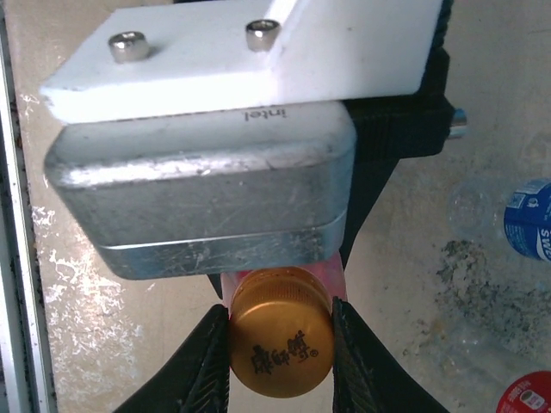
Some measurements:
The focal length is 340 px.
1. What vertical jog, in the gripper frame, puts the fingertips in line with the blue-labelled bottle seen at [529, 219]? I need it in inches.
down by 1.9
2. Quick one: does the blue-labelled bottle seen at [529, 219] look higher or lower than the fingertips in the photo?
higher
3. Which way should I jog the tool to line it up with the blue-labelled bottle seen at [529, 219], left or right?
right
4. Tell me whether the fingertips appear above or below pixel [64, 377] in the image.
above
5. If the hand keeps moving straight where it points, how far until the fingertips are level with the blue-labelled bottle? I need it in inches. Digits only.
5.6
